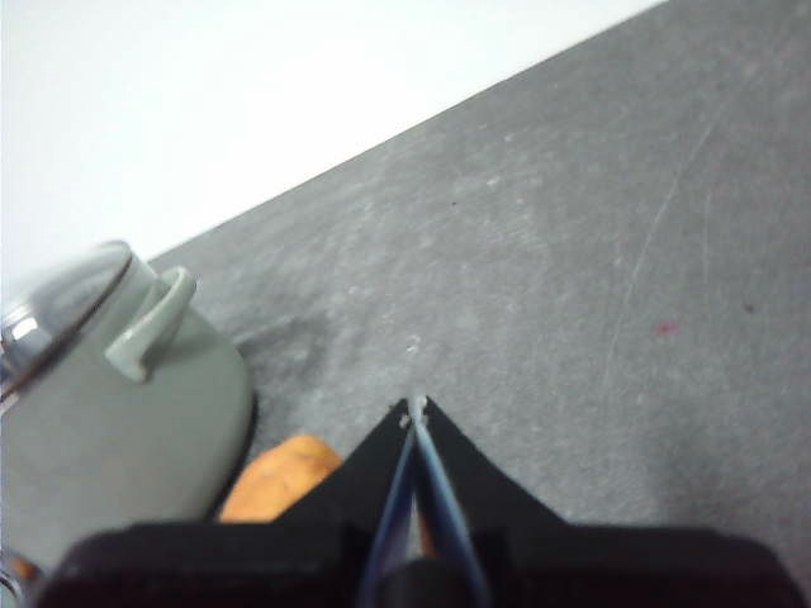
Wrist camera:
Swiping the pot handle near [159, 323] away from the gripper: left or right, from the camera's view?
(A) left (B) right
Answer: (A) left
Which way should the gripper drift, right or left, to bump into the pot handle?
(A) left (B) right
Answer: (A) left
